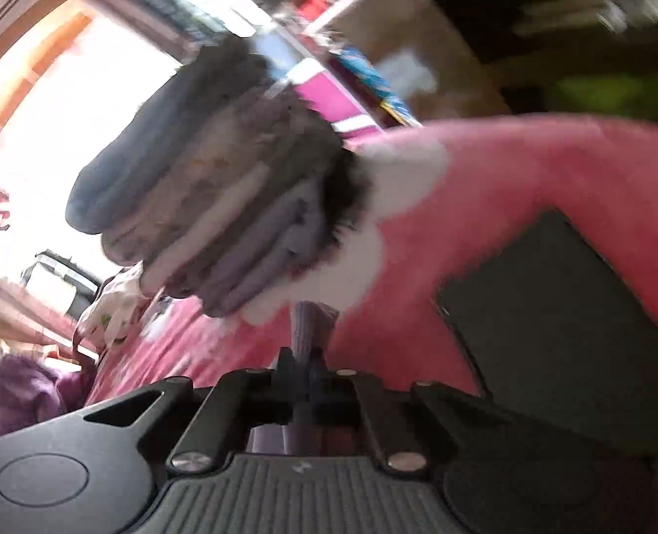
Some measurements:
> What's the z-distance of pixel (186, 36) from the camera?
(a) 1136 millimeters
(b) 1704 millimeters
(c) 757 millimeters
b
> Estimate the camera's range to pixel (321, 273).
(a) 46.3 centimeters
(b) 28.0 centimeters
b
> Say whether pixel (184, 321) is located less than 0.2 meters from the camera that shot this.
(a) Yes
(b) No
b
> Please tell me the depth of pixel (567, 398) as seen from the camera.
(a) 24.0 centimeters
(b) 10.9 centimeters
b
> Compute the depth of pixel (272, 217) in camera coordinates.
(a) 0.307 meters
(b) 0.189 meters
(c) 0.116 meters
a
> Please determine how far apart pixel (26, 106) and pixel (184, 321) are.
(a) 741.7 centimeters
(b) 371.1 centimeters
b
